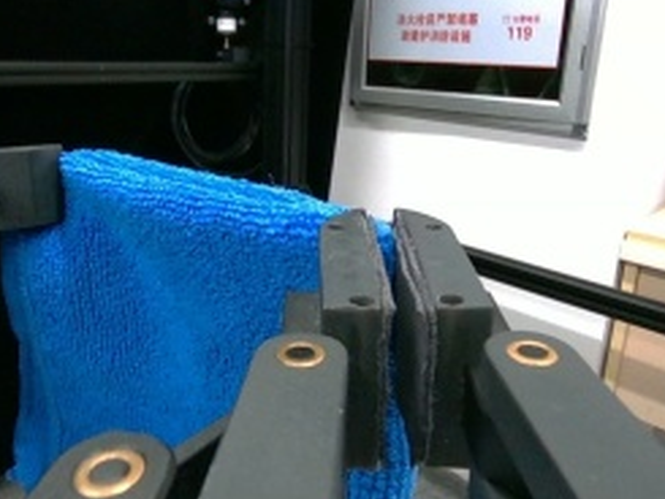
the spot at 256,1 range from camera: 1.31 m
the spot at 511,96 depth from viewpoint: 1.26 m
lens-to-spot at 435,9 distance: 1.33 m
the spot at 435,9 ↔ the spot at 650,231 distance: 0.67 m
the spot at 256,1 / the spot at 511,96 distance: 0.61 m
dist the spot at 1,126 to the spot at 147,101: 0.30 m
the spot at 1,126 z-depth: 1.07 m
camera-to-spot at 508,1 distance: 1.21 m
